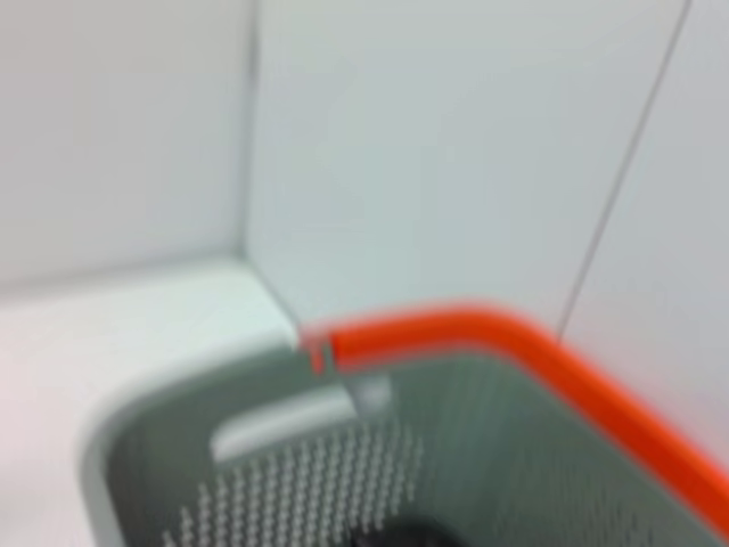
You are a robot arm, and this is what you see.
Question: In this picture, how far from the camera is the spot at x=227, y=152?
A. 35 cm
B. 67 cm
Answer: B

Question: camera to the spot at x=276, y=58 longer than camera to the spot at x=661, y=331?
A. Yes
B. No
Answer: A

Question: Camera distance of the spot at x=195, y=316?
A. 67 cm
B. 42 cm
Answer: A

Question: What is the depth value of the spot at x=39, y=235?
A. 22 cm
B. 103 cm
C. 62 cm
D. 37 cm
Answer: C

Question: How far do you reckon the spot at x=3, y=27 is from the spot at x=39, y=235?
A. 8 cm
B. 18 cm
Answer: B

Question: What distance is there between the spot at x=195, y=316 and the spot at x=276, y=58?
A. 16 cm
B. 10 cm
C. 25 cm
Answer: C

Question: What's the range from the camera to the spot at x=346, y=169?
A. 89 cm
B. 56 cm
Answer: B

